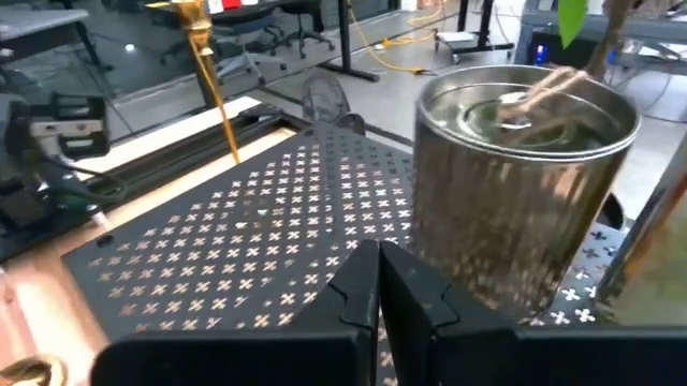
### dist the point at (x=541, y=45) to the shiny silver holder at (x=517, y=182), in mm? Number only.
2835

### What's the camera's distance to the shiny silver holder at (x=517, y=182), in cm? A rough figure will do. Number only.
12

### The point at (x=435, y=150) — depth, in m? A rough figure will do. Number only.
0.14

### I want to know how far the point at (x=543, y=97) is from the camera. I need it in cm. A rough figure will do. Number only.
14

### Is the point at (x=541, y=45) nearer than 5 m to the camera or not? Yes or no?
Yes.

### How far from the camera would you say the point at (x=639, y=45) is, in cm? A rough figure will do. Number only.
237

